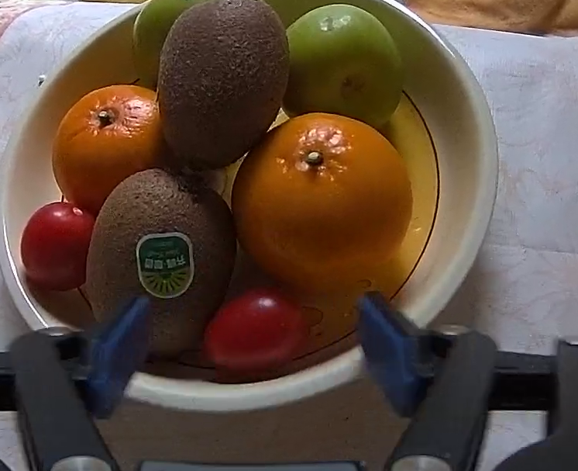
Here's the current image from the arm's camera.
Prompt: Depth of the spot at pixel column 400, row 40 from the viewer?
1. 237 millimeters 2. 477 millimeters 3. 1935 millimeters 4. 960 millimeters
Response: 1. 237 millimeters

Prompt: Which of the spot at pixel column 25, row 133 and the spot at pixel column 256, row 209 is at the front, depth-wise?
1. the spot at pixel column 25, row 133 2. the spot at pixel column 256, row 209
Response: 2. the spot at pixel column 256, row 209

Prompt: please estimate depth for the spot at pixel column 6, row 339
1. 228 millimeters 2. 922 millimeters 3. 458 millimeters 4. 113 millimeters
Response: 1. 228 millimeters

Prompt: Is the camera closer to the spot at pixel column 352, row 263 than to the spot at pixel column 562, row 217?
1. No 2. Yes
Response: 2. Yes

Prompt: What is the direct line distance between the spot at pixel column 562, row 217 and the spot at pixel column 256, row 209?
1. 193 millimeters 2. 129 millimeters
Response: 2. 129 millimeters

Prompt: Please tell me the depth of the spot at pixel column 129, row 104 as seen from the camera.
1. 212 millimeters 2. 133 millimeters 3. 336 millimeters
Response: 1. 212 millimeters

